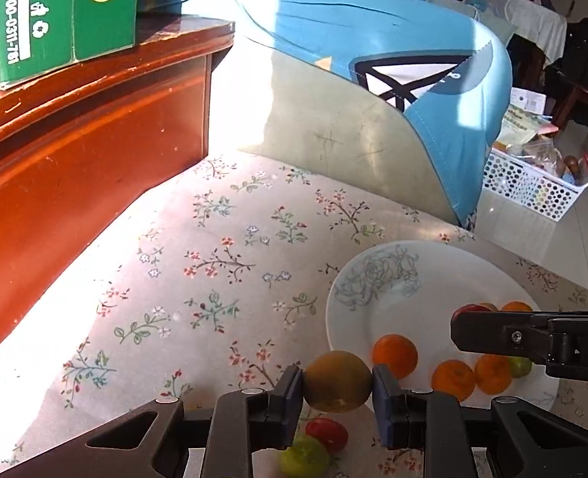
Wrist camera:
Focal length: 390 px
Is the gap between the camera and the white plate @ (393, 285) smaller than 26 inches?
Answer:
yes
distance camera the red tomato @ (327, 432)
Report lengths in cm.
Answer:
21.2 centimeters
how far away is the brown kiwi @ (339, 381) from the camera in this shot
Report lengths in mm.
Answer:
133 millimeters
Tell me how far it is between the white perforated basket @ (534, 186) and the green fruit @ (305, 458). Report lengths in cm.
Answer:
122.2 centimeters
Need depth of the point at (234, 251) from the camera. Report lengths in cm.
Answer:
34.2 centimeters
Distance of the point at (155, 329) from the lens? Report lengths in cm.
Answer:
27.4 centimeters
